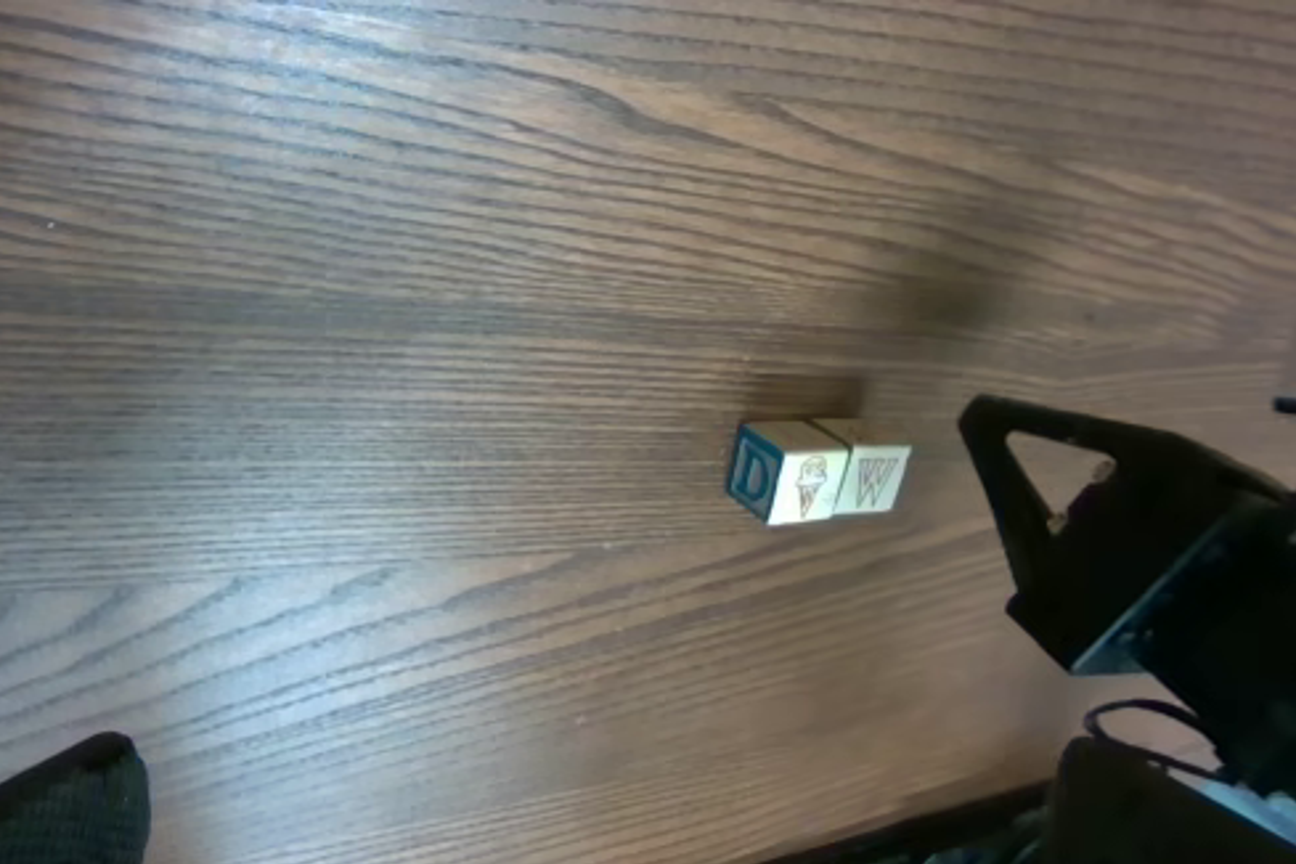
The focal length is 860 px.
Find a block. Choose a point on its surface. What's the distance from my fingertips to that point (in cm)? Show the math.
Where the fingertips would meet: at (574, 783), depth ≈ 9.5 cm
Block: at (788, 454), depth ≈ 30.5 cm
Ahead = object depth − fingertip depth = 30.5 − 9.5 = 21.0 cm
Right of the fingertips ≈ 7.4 cm
Down from the fingertips ≈ -4.2 cm
Straight-line distance = √(ahead² + right² + down²) = √(21.0² + 7.4² + (-4.2)²) = 22.7 cm
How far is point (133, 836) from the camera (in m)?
0.09
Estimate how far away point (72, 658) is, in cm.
25.8
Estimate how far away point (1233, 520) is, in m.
0.22
